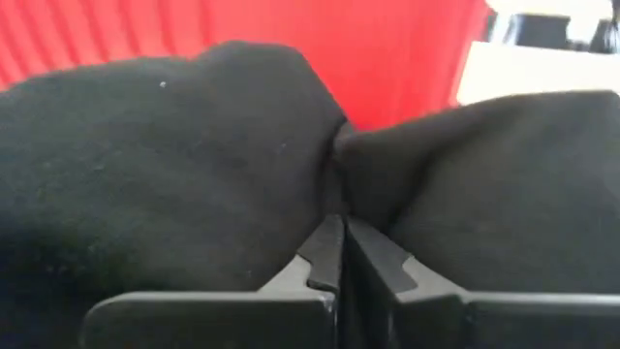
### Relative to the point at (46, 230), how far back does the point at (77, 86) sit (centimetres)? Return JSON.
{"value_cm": 2.2}

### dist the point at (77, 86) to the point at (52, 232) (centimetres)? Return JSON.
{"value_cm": 5.1}

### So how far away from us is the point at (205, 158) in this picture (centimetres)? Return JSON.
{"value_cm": 10.5}

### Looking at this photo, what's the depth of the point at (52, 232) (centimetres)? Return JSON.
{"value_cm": 8.3}

